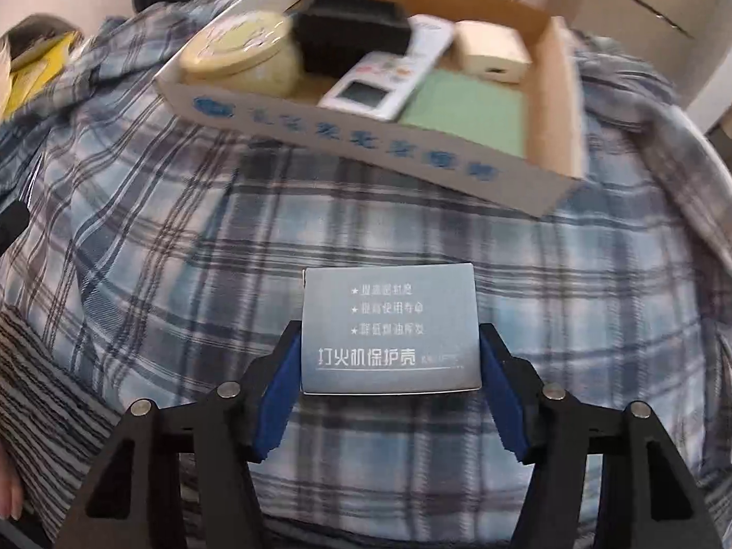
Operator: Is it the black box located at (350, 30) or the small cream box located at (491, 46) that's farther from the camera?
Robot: Probably the small cream box.
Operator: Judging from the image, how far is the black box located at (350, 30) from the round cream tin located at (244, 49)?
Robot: Close to 0.059 meters.
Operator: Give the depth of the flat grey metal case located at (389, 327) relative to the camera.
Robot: It's roughly 0.107 meters from the lens.
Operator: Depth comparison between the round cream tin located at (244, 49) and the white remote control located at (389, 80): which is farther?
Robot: The white remote control lies farther out.
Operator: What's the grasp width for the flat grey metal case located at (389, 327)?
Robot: It's about 0.062 meters across.
